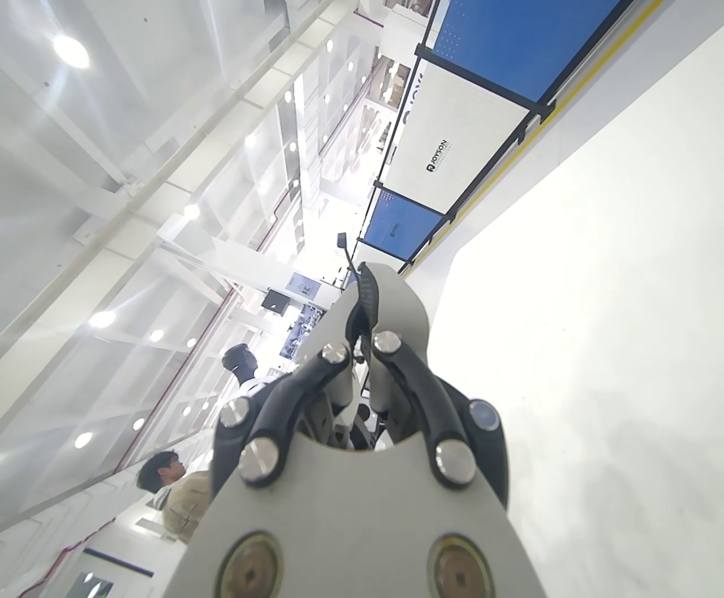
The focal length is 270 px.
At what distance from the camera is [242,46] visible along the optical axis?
403.2 cm

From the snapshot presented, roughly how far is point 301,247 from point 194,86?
358.3 cm

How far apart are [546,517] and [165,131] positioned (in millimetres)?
5040

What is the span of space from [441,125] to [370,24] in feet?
17.80

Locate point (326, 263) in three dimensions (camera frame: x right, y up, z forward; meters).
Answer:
(-0.963, 0.587, 6.149)

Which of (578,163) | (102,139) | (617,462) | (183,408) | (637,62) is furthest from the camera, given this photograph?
(183,408)

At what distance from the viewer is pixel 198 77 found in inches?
142.49

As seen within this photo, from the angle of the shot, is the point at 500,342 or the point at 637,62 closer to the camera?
the point at 500,342

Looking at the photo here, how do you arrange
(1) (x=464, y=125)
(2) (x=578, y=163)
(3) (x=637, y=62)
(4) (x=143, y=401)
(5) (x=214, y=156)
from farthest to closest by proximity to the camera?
1. (4) (x=143, y=401)
2. (5) (x=214, y=156)
3. (1) (x=464, y=125)
4. (3) (x=637, y=62)
5. (2) (x=578, y=163)

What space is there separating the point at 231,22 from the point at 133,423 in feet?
23.28

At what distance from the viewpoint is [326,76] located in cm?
535.8

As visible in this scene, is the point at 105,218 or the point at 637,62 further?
the point at 105,218

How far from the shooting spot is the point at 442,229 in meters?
3.34

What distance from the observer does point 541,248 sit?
0.38 metres

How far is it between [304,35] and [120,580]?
9.69m

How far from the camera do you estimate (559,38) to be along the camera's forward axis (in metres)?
1.59

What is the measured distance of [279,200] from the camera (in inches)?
238.07

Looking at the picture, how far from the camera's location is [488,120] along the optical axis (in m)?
2.10

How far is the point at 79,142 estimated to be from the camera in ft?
8.94

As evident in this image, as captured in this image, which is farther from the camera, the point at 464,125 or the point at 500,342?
the point at 464,125

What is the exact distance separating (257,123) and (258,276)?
8.233 ft

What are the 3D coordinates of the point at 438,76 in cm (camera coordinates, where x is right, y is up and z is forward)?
(54.7, 163.2, 196.3)

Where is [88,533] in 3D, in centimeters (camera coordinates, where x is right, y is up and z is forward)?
(-443.6, -387.4, 388.8)
